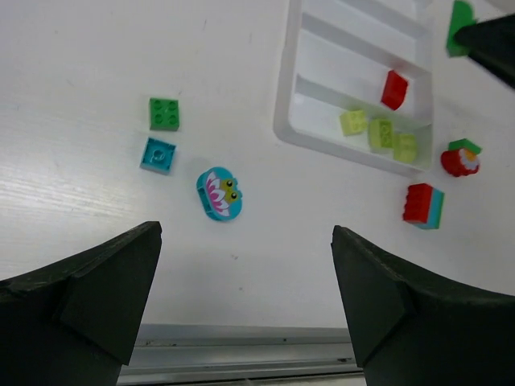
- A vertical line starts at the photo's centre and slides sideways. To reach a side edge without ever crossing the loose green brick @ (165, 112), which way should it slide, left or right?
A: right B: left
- A
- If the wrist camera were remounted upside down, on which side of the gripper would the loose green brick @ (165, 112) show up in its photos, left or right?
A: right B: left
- A
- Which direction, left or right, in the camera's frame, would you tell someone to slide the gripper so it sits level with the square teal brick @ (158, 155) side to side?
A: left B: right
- A
